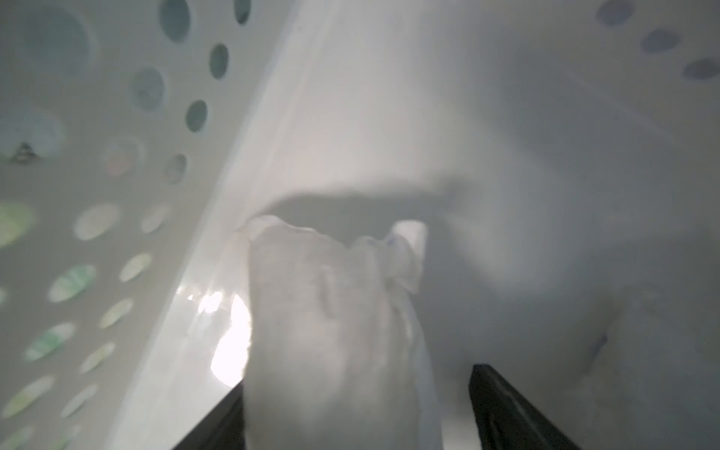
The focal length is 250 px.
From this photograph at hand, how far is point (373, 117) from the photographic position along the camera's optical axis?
0.293 feet

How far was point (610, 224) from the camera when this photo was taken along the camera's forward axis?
0.092m

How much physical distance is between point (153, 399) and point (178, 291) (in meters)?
0.043

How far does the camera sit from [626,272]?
9.4 centimetres

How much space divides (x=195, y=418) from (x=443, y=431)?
0.099 m

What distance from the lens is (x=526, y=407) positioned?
69 millimetres

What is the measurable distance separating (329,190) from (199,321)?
6.9cm

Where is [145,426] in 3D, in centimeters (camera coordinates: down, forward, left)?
(7.2, 10.1, 8.8)

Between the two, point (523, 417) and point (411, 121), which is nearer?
point (523, 417)

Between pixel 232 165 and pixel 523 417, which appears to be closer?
pixel 523 417

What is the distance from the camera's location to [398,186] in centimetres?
9.2

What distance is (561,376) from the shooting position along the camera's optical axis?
99 millimetres

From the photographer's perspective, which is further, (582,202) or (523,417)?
(582,202)

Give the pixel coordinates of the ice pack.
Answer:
(331, 330)

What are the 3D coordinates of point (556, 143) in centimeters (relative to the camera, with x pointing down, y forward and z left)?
(-3.0, 9.0, -6.9)

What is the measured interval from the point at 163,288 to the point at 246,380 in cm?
5.1

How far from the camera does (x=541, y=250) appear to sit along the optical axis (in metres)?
0.094

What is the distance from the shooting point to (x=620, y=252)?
94 mm
